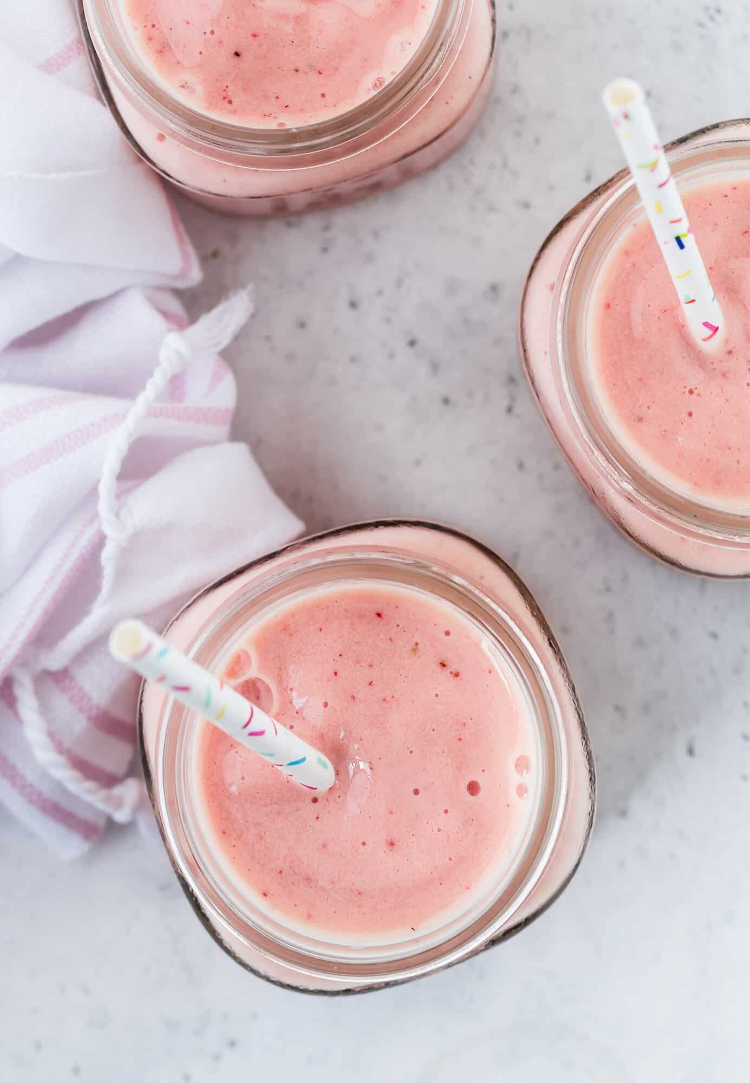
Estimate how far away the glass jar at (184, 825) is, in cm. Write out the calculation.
Edges: (370, 523), (370, 989)
True size ≈ 8.0 cm
Size in the image = 989 − 523 = 466 px
Focal length ≈ 2850 px
Depth = focal length × true size / size in the image = 2850 × 8.0 / 466 = 48.9 cm
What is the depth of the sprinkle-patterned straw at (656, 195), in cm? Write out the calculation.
Edges: (617, 80), (710, 343)
True size ≈ 4.4 cm
Size in the image = √((710 − 617)² + (343 − 80)²) = 279 px
Depth = focal length × true size / size in the image = 2850 × 4.4 / 279 = 44.9 cm
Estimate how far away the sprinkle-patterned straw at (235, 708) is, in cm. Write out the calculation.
Edges: (113, 630), (331, 788)
True size ≈ 4.1 cm
Size in the image = √((331 − 113)² + (788 − 630)²) = 269 px
Depth = focal length × true size / size in the image = 2850 × 4.1 / 269 = 43.4 cm
